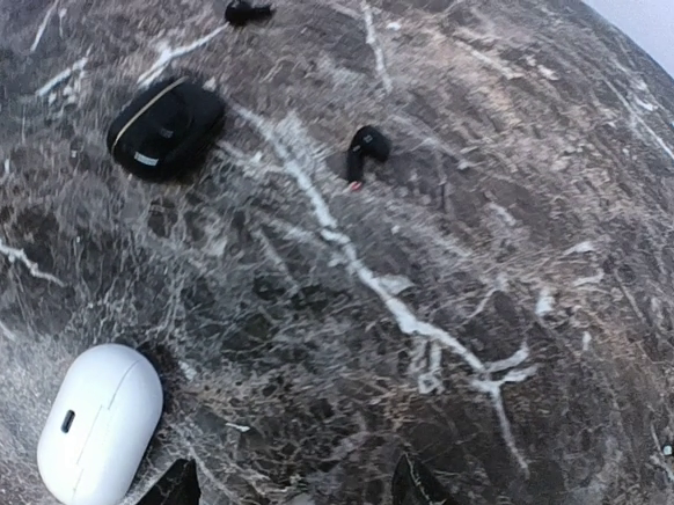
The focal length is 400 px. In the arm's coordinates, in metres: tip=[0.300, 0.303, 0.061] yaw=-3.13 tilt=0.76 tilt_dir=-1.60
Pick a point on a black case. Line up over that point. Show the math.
Black case: at (160, 138)
Where the gripper would land: (291, 456)
Offset right in the image: about -0.057 m
Offset up in the image: about 0.125 m
Image right, in the arm's axes = (cos(yaw), sin(yaw)) = (cos(-3.13), sin(-3.13)) = (-1.000, -0.012)
Image up, in the arm's axes = (-sin(yaw), cos(yaw)) = (0.012, -1.000)
Move = offset right * image right + offset up * image up = -0.057 * (-1.000, -0.012) + 0.125 * (0.012, -1.000) = (0.059, -0.124) m
Goal = tip + move = (0.300, 0.303) + (0.059, -0.124) = (0.359, 0.179) m
Length of the move = sqrt(0.059^2 + (-0.124)^2) = 0.137 m
Already lined up (within 0.02 m)? 0.137 >= 0.02, so no
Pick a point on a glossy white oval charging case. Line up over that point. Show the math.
Glossy white oval charging case: at (105, 410)
Where the gripper would land: (291, 456)
Offset right in the image: about -0.065 m
Offset up in the image: about 0.015 m
Image right, in the arm's axes = (cos(yaw), sin(yaw)) = (cos(-3.13), sin(-3.13)) = (-1.000, -0.012)
Image up, in the arm's axes = (-sin(yaw), cos(yaw)) = (0.012, -1.000)
Move = offset right * image right + offset up * image up = -0.065 * (-1.000, -0.012) + 0.015 * (0.012, -1.000) = (0.065, -0.014) m
Goal = tip + move = (0.300, 0.303) + (0.065, -0.014) = (0.365, 0.289) m
Length of the move = sqrt(0.065^2 + (-0.014)^2) = 0.066 m
Already lined up (within 0.02 m)? 0.066 >= 0.02, so no
